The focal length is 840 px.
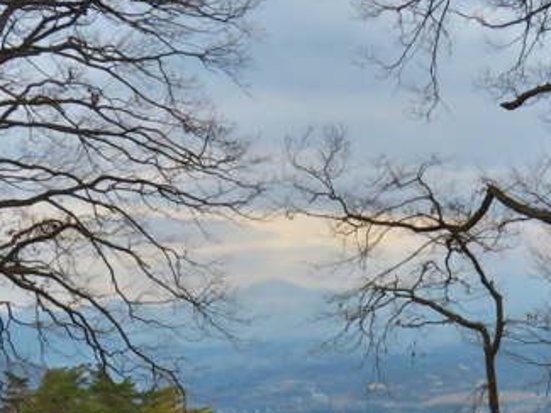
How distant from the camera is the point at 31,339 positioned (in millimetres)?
13366

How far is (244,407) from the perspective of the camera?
247ft

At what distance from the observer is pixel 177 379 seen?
12.1 m

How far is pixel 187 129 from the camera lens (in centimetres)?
1150

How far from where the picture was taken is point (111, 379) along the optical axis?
481 inches

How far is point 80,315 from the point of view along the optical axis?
1235cm

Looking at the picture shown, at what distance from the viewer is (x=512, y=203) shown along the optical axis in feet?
36.5

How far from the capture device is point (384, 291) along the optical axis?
1412cm

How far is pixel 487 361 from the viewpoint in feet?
48.8

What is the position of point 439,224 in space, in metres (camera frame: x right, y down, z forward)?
(2.55, 0.27, 12.87)
